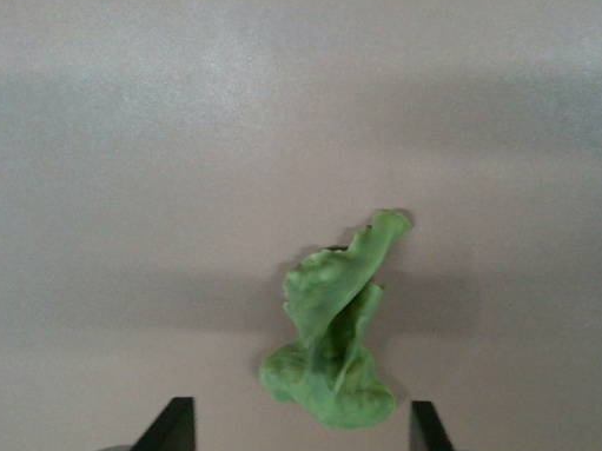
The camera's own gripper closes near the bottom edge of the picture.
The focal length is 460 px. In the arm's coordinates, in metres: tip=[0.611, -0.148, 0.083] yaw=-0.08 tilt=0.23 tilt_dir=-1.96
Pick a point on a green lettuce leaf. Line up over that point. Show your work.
Green lettuce leaf: pixel (332, 337)
Going straight down, the gripper lands at: (316, 356)
Error right in the image ≈ 0.007 m
Error up in the image ≈ 0.004 m
Image right, in the arm's axes = (cos(yaw), sin(yaw)) = (cos(-0.08), sin(-0.08)) = (0.997, -0.080)
Image up, in the arm's axes = (-sin(yaw), cos(yaw)) = (0.080, 0.997)
Move = error right × image right + error up × image up = 0.007 × (0.997, -0.080) + 0.004 × (0.080, 0.997) = (0.007, 0.003) m
Target = tip + move = (0.611, -0.148) + (0.007, 0.003) = (0.618, -0.145) m
Distance to move = √(0.007² + 0.003²) = 0.008 m
Lined up already (within 0.02 m)? 0.008 < 0.02, so yes
